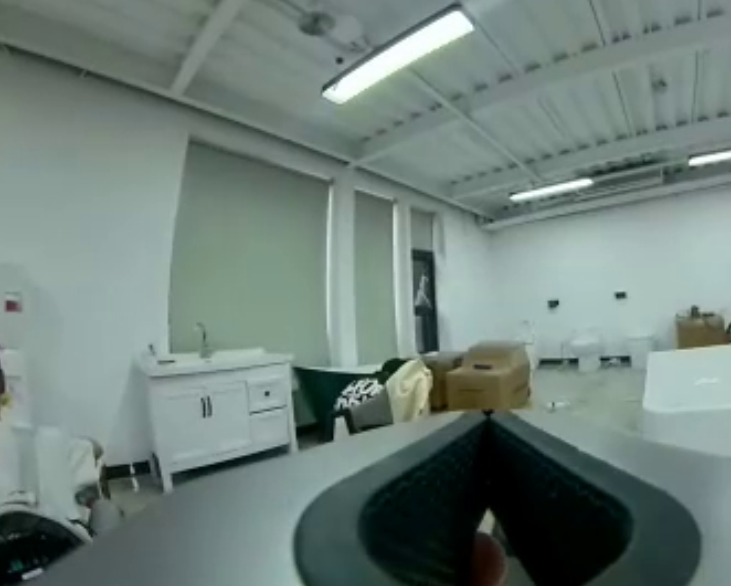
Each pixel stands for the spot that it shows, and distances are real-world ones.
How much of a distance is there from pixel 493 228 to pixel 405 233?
1.68 m

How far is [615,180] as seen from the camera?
3398mm

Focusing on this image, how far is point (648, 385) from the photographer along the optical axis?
129.0cm

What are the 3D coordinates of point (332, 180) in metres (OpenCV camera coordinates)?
(-0.403, -1.219, 3.686)

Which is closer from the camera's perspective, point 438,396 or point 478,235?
point 438,396

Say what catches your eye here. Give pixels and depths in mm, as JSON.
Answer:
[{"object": "white cabinet", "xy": [213, 407], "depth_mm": 2258}]

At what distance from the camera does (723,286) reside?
8.706 feet

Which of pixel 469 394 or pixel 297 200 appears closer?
pixel 469 394

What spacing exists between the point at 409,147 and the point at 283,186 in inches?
55.83

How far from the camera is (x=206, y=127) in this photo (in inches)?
107.83

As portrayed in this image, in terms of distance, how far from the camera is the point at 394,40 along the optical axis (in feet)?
5.29

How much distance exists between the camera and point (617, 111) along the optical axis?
90.23 inches

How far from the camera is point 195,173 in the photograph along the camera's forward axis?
2.76 metres

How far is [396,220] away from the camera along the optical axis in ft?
14.28

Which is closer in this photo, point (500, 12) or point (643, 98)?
point (500, 12)

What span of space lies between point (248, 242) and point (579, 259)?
4191 millimetres

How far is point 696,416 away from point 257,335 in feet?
10.42

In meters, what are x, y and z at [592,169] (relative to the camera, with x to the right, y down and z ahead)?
(2.914, -1.638, 3.485)
